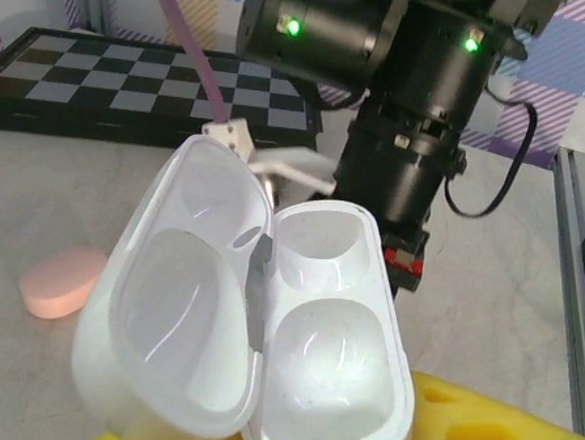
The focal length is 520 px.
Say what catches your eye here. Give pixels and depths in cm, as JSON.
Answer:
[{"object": "pink case", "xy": [62, 279], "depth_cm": 36.4}, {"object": "white charging case", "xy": [319, 389], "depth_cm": 6.7}]

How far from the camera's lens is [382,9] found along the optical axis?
0.218 meters

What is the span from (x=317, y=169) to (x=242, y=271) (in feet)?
0.678

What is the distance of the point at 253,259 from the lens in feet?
0.276

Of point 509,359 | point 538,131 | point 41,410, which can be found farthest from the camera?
point 538,131

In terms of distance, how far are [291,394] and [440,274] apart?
1.336ft

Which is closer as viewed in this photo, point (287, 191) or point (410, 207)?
point (410, 207)

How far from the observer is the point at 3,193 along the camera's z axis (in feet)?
1.529

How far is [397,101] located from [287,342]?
192 mm

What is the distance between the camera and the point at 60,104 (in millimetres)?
518

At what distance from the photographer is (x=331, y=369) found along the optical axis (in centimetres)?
6.9

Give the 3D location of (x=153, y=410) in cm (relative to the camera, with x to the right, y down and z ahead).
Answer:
(-1.4, 1.9, 5.2)

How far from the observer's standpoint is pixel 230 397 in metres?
0.060

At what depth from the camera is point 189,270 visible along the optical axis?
71 mm

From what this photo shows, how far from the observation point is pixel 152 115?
0.526 meters

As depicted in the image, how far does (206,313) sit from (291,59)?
177 millimetres

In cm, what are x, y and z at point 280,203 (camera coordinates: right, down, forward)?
(-0.6, -0.9, 29.2)

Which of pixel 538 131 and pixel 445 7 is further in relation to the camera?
pixel 538 131
